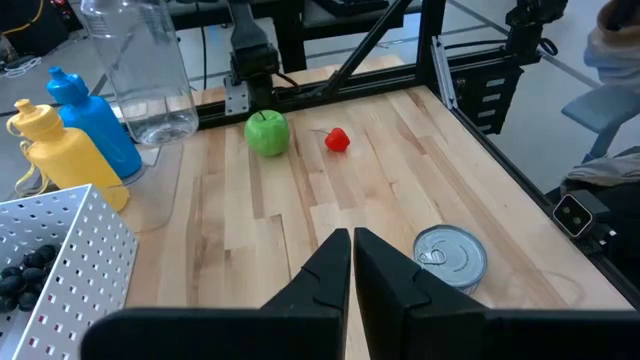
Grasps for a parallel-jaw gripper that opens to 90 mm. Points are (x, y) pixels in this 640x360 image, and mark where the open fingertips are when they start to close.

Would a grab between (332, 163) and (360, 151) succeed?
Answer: No

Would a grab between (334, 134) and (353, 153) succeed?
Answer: Yes

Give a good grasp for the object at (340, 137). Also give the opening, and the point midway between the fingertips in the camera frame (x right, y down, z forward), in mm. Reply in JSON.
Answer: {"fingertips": [[319, 148], [356, 143]], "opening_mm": 67, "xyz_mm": [27, -66, 585]}

